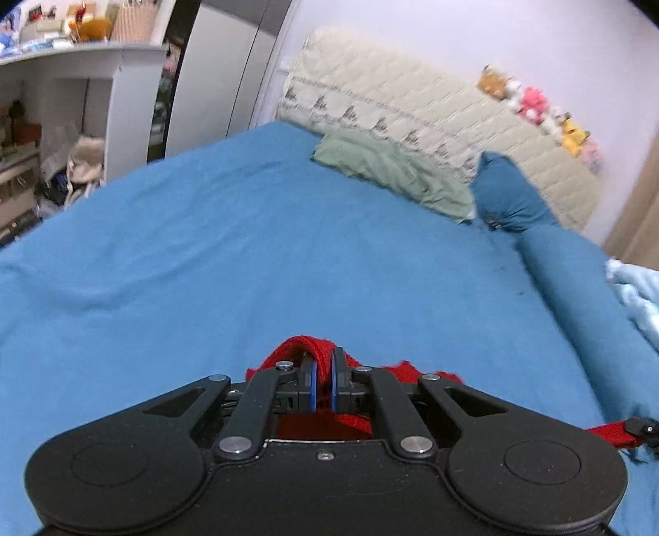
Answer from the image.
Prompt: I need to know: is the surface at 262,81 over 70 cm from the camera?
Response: yes

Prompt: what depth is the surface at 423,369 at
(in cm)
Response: 39.5 cm

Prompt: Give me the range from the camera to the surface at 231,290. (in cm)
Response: 38.8 cm

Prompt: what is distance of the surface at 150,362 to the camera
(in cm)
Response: 26.7 cm

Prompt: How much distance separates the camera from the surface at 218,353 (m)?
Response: 0.310 m

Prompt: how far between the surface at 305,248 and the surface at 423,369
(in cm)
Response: 28.2 cm

